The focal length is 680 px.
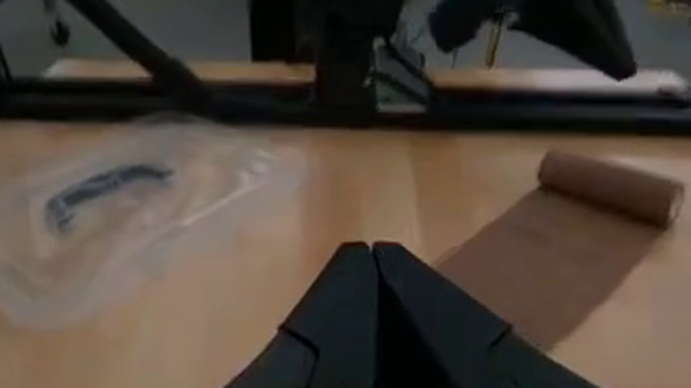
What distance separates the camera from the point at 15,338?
38.5 centimetres

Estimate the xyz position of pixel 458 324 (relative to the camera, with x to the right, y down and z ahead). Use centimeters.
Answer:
(1.2, 1.4, 7.6)

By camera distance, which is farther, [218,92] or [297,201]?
[218,92]

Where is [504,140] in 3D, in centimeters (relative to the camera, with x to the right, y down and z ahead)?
(14.6, -5.0, 63.3)

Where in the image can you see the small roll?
[606,186]

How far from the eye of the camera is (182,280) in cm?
43.8

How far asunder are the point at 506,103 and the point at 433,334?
0.635 m

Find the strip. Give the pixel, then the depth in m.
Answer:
(552, 249), 0.482 m

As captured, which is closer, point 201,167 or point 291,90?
point 201,167

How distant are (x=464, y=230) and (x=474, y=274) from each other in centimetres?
5.5

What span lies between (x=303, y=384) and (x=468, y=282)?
39.4 cm

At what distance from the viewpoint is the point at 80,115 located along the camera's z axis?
2.143 feet

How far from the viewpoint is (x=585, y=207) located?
53.2 centimetres

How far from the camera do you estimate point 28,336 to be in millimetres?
387

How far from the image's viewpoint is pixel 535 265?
46.4cm

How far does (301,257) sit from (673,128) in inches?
15.72

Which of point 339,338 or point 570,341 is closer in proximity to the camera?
point 339,338

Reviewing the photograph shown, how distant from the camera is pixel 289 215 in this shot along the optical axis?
510mm

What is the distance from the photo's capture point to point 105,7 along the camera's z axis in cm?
60.3
